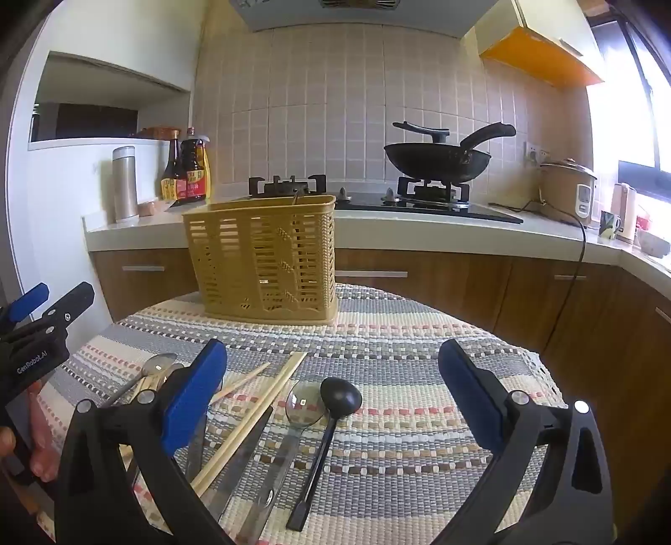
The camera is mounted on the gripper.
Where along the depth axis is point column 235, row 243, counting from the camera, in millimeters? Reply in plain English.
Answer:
Point column 235, row 243 appears at a camera distance of 274 mm.
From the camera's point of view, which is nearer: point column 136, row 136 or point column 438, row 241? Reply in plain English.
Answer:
Between point column 136, row 136 and point column 438, row 241, the lens is nearest to point column 438, row 241.
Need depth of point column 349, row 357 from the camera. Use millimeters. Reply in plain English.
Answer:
Along the camera's viewing axis, point column 349, row 357 is 256 mm out.
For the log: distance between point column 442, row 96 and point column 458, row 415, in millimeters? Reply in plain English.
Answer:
A string stretched from point column 442, row 96 to point column 458, row 415 would measure 1069 mm.
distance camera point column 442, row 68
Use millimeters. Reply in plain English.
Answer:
The distance between the camera and point column 442, row 68 comes out to 729 mm.
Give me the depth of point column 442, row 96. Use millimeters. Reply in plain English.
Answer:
From the viewpoint of this photo, point column 442, row 96 is 779 mm away.
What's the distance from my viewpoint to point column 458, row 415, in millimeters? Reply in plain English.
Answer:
From where the picture was taken, point column 458, row 415 is about 175 mm away.
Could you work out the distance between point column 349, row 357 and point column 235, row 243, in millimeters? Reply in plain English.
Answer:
The actual distance between point column 349, row 357 and point column 235, row 243 is close to 177 mm.
